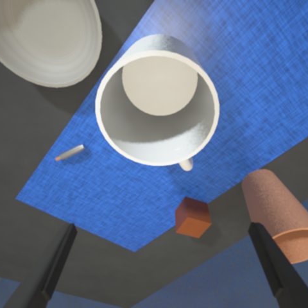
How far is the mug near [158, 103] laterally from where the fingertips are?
Left: 6 mm
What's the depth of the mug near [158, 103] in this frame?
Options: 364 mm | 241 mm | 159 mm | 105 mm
241 mm
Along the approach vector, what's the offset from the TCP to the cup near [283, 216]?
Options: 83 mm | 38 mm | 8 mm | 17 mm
83 mm
